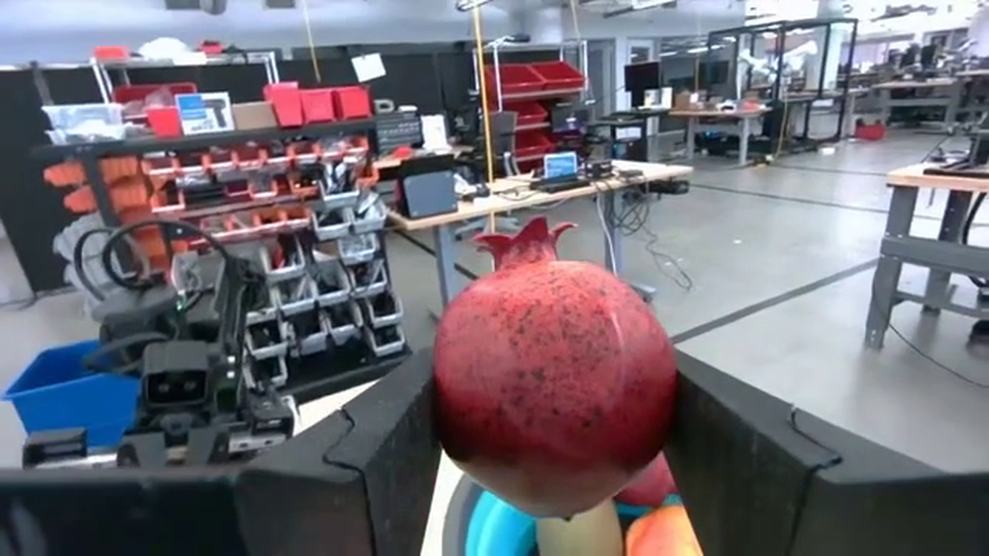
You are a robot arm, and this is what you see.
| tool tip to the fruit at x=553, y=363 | 2.6 cm |
